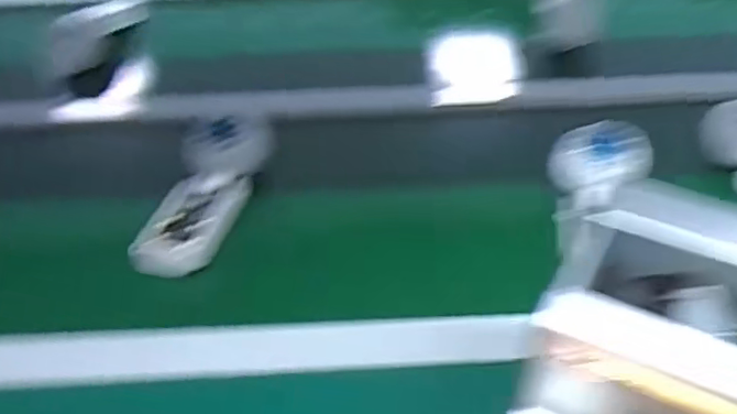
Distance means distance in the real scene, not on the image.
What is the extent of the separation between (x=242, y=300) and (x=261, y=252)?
7.1cm

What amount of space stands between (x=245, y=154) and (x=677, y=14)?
71.8 cm

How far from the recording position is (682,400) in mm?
299

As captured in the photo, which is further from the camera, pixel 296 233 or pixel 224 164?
pixel 296 233

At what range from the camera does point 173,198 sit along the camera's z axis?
0.588m

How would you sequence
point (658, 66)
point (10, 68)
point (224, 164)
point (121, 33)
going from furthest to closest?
1. point (10, 68)
2. point (658, 66)
3. point (121, 33)
4. point (224, 164)

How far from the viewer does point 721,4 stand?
1003mm

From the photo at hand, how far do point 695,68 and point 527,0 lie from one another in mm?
301

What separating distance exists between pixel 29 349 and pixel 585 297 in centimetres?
71.4

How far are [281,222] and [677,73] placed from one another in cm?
64.2

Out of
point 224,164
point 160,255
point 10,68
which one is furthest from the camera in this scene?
point 10,68

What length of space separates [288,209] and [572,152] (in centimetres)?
51.0

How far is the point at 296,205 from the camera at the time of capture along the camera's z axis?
1.019 m

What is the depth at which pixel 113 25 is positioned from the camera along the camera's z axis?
0.950 m

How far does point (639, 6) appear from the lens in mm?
996

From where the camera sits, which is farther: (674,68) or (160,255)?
(674,68)

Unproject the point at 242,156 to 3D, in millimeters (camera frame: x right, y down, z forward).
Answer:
(-114, -45, 624)

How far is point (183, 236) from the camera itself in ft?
1.820

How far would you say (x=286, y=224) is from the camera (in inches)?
39.74

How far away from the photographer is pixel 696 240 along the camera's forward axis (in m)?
0.349

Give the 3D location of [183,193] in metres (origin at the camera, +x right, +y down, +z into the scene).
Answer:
(-0.159, -0.012, 0.595)

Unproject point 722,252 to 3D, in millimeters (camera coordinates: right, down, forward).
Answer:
(176, 23, 344)
